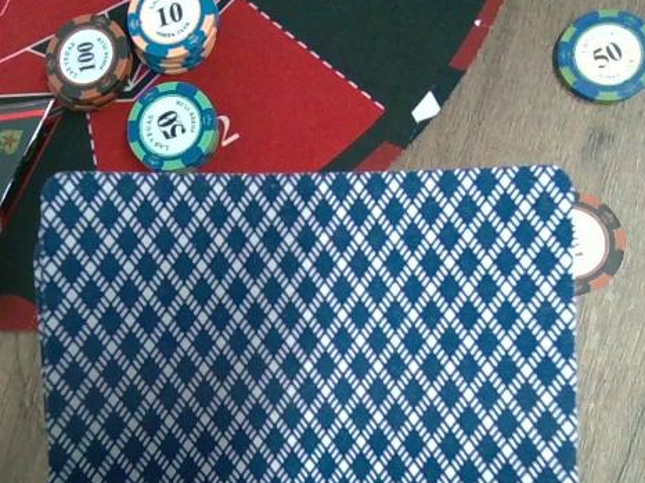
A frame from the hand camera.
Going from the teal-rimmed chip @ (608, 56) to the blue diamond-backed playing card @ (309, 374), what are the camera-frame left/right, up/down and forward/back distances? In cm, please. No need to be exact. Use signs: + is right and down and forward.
[-13, 10, -16]

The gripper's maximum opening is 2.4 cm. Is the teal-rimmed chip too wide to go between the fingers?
yes

